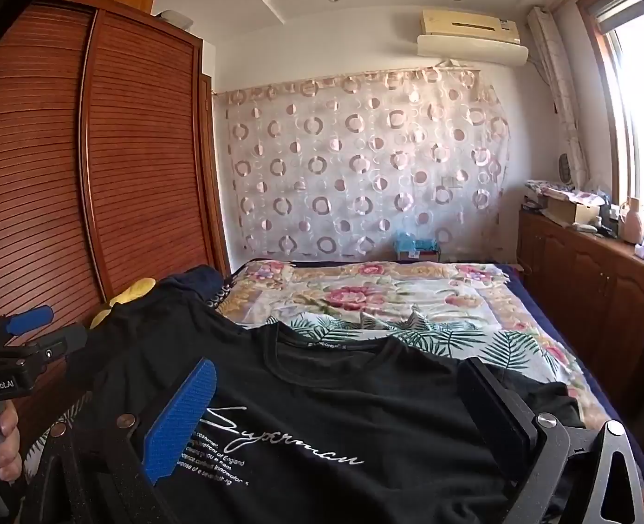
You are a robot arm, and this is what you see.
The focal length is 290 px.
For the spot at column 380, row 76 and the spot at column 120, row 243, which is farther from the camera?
The spot at column 380, row 76.

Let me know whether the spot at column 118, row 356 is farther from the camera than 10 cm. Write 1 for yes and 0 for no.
1

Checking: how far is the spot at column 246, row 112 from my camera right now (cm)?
Roughly 217 cm.

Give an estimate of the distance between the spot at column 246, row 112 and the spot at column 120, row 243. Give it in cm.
Roughly 167 cm.

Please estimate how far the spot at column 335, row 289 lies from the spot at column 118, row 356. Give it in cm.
Roughly 97 cm.

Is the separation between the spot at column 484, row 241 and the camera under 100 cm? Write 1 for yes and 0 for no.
0

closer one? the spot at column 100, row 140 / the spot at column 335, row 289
The spot at column 100, row 140.

